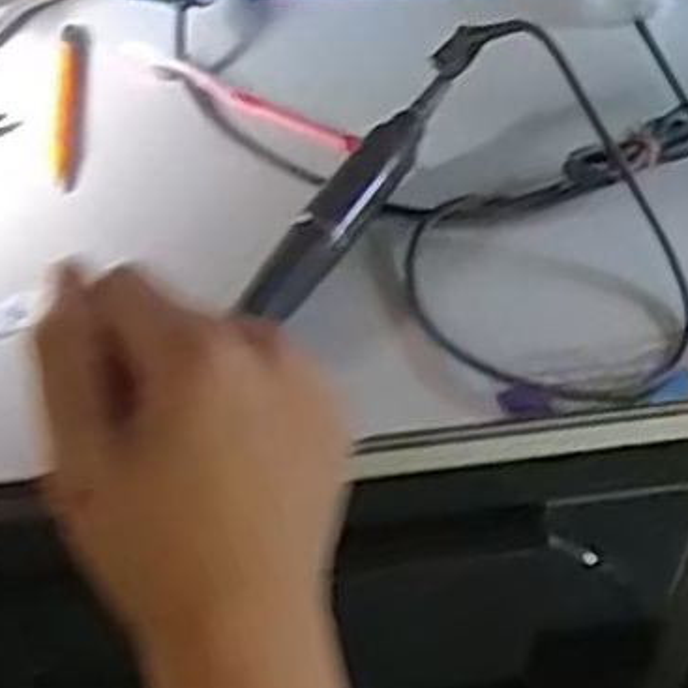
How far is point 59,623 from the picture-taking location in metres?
0.539

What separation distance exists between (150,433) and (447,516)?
242 mm

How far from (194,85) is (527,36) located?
16.4 cm

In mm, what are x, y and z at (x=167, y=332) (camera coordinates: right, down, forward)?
(-49, -3, 329)

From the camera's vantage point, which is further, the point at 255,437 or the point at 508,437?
the point at 508,437

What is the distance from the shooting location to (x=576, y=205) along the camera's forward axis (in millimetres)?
524

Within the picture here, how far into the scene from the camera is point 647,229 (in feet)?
1.725

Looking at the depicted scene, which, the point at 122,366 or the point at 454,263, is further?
the point at 454,263

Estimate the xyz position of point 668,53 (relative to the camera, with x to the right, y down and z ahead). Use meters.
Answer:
(0.168, -0.150, 0.606)

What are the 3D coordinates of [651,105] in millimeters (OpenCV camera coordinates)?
(150, -116, 575)

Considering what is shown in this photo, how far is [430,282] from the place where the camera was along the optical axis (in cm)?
49.2

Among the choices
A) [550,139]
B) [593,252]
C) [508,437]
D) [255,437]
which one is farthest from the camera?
[550,139]

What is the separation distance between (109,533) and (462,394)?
0.185 metres

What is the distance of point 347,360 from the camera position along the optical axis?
1.531ft

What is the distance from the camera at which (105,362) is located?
0.332 m

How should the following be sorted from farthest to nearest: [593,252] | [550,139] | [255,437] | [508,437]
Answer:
[550,139], [593,252], [508,437], [255,437]

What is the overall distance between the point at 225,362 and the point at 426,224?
0.211 m

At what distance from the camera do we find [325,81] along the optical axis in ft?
2.039

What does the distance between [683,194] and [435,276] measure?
128mm

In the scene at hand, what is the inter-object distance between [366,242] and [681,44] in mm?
233

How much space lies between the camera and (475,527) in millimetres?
529

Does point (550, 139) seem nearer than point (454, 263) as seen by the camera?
No

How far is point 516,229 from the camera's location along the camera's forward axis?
0.519 metres
